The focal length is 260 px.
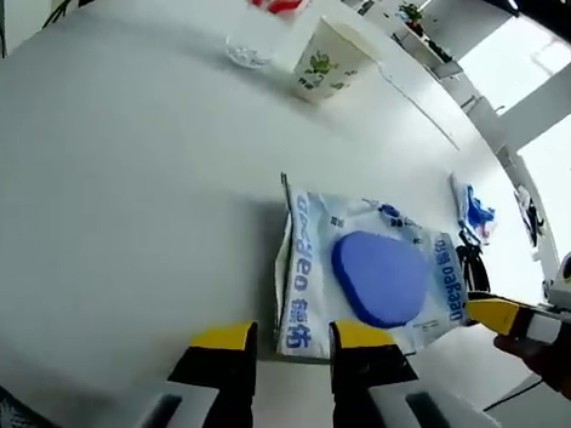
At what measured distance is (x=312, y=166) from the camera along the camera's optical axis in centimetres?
20.5

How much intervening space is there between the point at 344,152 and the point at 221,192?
0.442 feet

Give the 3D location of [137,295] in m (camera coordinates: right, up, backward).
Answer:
(-0.074, -0.040, -0.108)

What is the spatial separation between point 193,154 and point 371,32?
784 millimetres

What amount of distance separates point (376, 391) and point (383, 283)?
0.425 ft

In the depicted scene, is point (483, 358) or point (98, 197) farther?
point (483, 358)

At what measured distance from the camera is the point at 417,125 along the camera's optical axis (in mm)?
397

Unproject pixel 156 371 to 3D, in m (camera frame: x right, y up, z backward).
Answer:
(-0.063, -0.077, -0.096)

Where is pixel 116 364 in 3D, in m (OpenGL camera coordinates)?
(-0.082, -0.072, -0.087)

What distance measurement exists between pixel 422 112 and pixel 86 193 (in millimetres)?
573

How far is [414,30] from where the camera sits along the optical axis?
244.9cm

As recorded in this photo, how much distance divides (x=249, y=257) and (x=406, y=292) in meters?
0.129

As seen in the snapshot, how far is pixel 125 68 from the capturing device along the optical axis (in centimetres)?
15.3

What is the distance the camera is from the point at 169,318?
0.111 metres

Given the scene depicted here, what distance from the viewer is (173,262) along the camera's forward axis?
124 mm

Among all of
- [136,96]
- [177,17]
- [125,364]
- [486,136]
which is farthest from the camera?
[486,136]

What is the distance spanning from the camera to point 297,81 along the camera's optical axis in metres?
0.229

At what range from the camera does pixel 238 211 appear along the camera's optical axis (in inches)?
6.12

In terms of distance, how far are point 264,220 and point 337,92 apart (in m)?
0.156

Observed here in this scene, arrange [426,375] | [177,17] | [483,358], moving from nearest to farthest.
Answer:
[426,375], [177,17], [483,358]

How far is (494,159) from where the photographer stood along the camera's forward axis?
2.997ft

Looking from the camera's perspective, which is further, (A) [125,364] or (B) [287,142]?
(B) [287,142]

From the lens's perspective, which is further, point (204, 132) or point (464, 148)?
point (464, 148)
